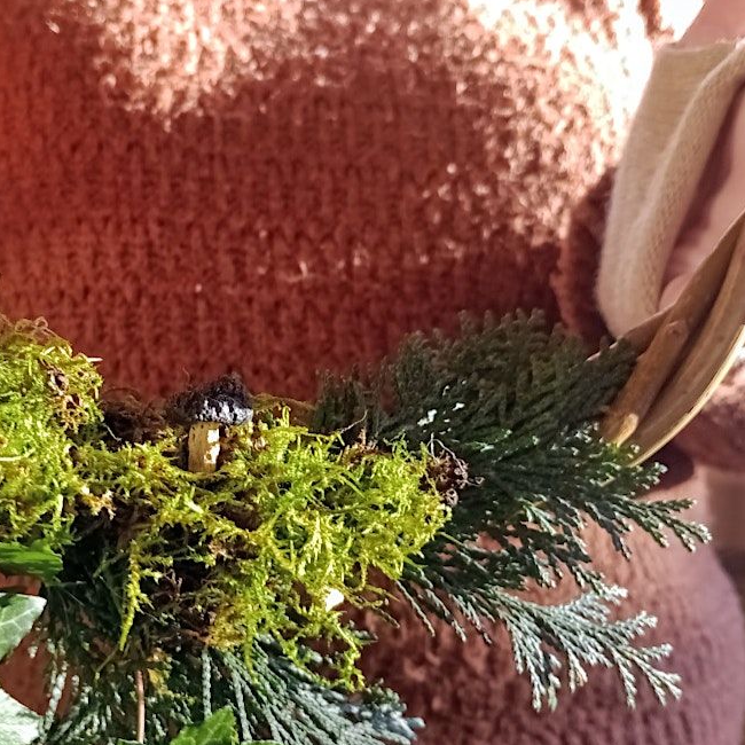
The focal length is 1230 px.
<question>Let's figure out how wide the small mushroom is. Answer in m.</question>
<answer>0.016</answer>
<question>Can u tell how long the moss tuft at (251, 538) is
Answer in m.</question>
<answer>0.078</answer>
<question>Give me the range from the camera to the bright green moss clump at (172, 517). Answer in m.</question>
<answer>0.255</answer>
